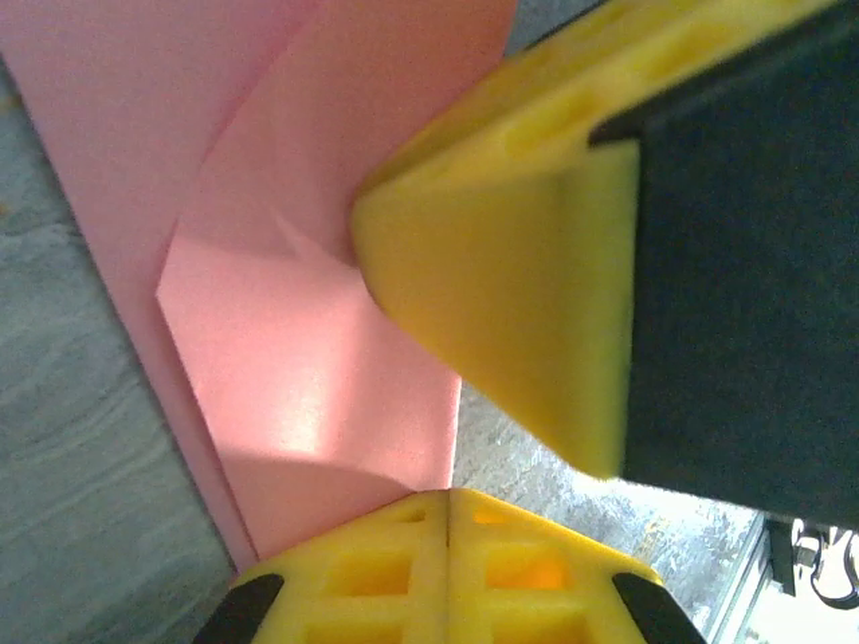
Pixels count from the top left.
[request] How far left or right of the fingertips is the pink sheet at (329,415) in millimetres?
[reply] 16 mm to the left, more or less.
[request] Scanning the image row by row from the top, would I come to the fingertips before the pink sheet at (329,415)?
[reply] No.
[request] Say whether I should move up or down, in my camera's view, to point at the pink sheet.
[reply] Up, in the camera frame.
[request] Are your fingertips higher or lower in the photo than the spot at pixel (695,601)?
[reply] In the photo, the fingertips appear higher than the spot at pixel (695,601).
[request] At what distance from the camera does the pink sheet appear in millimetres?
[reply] It's about 75 mm away.
